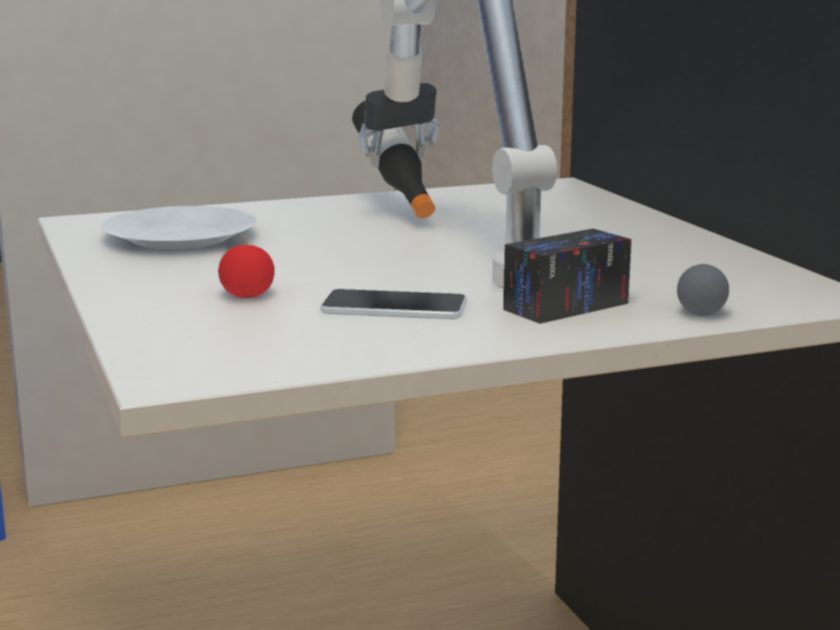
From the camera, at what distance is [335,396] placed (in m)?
1.228

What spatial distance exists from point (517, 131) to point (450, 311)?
0.237 m

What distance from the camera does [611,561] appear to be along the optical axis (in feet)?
7.183

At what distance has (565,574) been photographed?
2.365 meters

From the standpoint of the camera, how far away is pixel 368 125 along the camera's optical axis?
1.799 metres

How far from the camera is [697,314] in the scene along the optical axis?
1415 millimetres

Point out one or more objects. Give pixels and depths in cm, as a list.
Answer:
- ball [703,290]: 139.2 cm
- plate [178,226]: 181.2 cm

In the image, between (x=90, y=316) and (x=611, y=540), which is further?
(x=611, y=540)

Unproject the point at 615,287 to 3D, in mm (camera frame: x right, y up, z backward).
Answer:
(219, 31, -1447)

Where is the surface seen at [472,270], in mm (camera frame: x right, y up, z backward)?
(66, 55, -1602)

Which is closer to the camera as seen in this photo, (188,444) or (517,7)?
(188,444)

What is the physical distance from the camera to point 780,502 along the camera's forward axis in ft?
5.626

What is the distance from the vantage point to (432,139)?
6.102ft

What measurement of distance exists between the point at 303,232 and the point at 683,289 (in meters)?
0.602

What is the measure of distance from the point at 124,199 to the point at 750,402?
1.427 m

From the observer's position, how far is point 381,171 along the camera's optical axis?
6.080 feet

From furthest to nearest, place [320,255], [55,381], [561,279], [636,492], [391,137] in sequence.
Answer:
[55,381] → [636,492] → [391,137] → [320,255] → [561,279]

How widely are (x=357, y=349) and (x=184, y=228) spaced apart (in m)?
0.575
